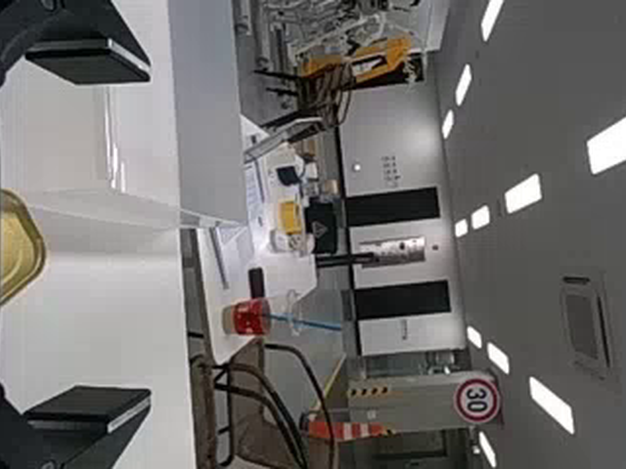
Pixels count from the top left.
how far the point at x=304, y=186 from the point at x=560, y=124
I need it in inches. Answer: Estimated: 112.6 inches.
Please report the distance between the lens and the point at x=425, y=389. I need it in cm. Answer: About 465.7 centimetres from the camera.
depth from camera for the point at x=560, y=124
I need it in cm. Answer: Around 351.1 centimetres.
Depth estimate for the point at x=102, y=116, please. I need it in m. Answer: About 0.275 metres from the camera.
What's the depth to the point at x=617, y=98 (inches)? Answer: 106.0 inches from the camera.
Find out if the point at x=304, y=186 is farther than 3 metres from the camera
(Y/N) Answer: N
